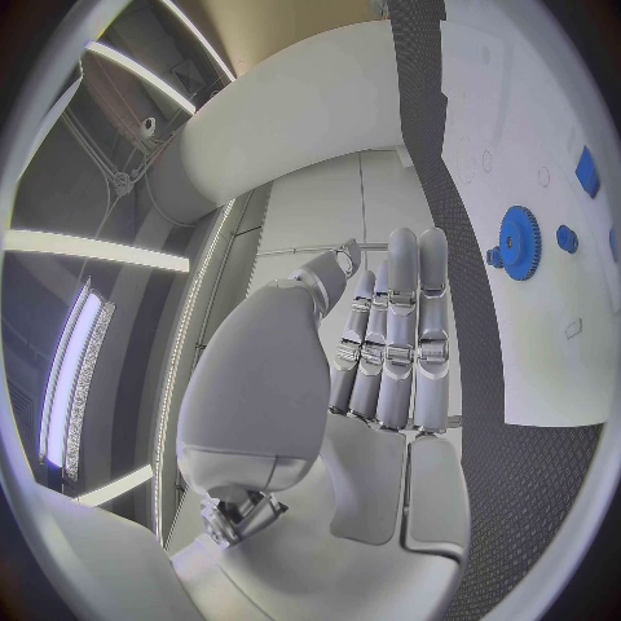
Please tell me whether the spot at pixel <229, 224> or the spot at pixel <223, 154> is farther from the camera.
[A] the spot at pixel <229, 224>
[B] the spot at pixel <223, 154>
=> A
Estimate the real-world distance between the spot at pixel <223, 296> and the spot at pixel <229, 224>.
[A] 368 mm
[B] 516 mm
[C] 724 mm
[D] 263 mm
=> C
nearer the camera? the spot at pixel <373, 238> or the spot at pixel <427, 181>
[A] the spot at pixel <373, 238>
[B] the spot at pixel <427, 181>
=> B
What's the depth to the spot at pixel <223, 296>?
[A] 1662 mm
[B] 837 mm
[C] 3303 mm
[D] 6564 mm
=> A
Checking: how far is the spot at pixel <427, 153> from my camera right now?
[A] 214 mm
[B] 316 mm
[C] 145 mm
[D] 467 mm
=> B
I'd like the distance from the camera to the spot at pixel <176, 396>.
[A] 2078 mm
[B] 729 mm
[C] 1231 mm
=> C
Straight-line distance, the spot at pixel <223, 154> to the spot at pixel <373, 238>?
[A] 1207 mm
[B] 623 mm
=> A
